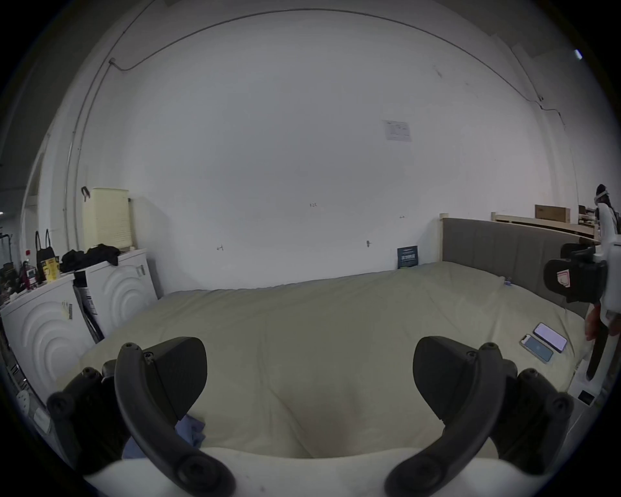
* **further back: the spot at pixel <298, 206> or the spot at pixel <396, 346>:** the spot at pixel <298, 206>
* **camera range to the spot at pixel <260, 199>:** 108.9 centimetres
* **camera range to the spot at pixel <248, 326>:** 65.6 centimetres
* **straight-line distance the spot at pixel <396, 346> to the spot at pixel <260, 199>:** 103.7 centimetres
* **more distant of the spot at pixel <190, 156> / the spot at pixel <427, 206>:** the spot at pixel <427, 206>
* **range to the spot at pixel <343, 276>:** 120.9 centimetres
